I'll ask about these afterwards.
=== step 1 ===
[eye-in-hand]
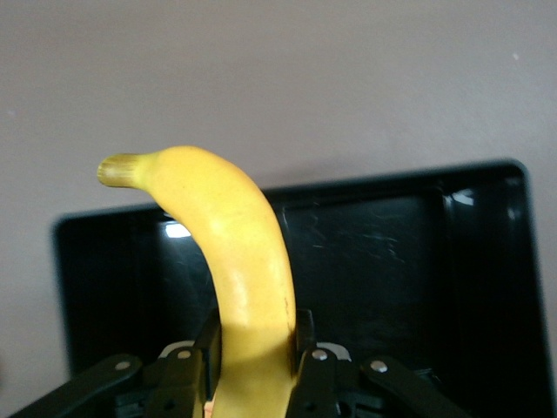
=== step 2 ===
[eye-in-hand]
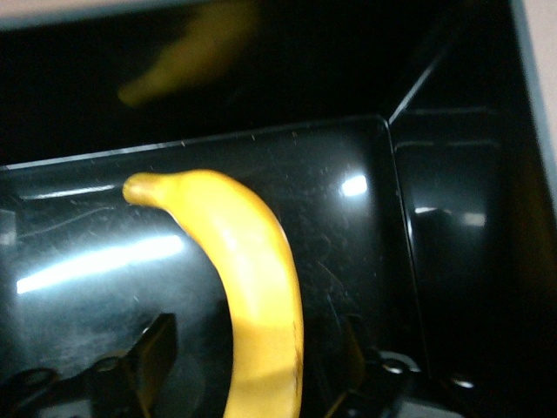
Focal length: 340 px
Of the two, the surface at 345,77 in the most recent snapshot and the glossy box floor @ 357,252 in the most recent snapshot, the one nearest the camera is the surface at 345,77 in the most recent snapshot.
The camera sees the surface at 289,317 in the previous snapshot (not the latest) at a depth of 14 centimetres.
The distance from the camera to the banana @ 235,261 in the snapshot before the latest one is 14 centimetres.
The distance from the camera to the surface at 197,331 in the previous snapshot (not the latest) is 32 centimetres.
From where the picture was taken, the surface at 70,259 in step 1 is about 24 centimetres away.
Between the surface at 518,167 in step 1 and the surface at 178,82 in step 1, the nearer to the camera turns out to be the surface at 518,167 in step 1.
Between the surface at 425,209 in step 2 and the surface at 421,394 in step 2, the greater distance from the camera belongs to the surface at 425,209 in step 2.
